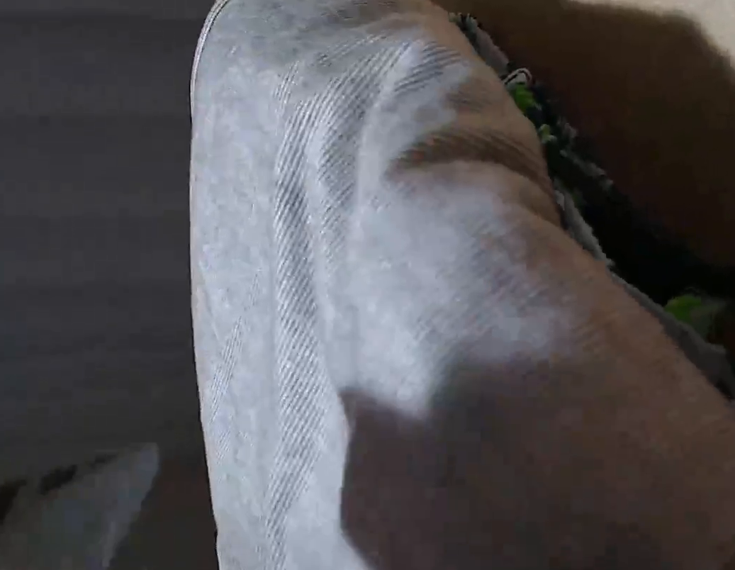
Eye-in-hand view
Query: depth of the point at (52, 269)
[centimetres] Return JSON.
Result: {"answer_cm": 132.8}
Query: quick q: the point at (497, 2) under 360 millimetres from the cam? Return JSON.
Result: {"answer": true}
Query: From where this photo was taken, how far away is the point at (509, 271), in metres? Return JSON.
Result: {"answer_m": 0.094}
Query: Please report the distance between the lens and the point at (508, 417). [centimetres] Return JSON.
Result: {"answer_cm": 8.6}
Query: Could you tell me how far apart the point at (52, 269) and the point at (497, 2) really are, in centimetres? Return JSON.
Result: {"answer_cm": 128.4}
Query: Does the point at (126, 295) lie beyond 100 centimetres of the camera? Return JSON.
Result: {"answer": true}
